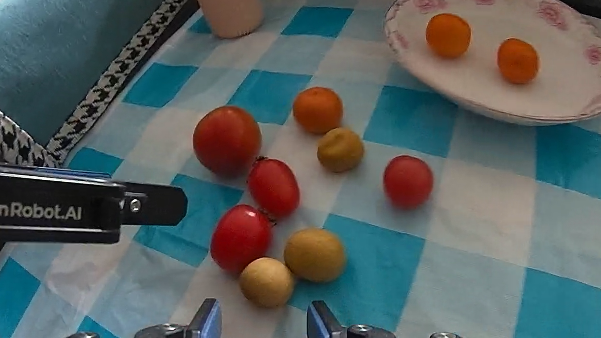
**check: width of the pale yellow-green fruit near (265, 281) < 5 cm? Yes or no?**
Yes

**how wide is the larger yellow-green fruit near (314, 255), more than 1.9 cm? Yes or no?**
Yes

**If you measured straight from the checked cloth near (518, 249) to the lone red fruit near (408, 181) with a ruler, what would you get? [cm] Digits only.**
7.0

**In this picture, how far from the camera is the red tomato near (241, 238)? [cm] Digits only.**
19.4

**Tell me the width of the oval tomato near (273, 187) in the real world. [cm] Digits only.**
2.6

